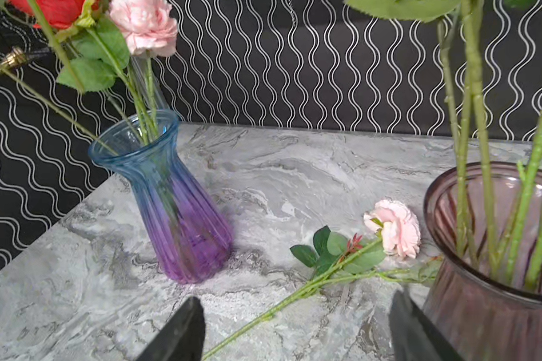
- compared to the purple-brown ribbed vase at (494,320), is the pale pink flower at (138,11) farther from or closer to the camera?
= farther
- To get the purple-brown ribbed vase at (494,320) to the horizontal middle of the wrist-camera image, which way does it need to be moved sideways?
= left
- In the image, to move the purple-brown ribbed vase at (494,320) to the pale pink flower, is the direction down or up?
= up
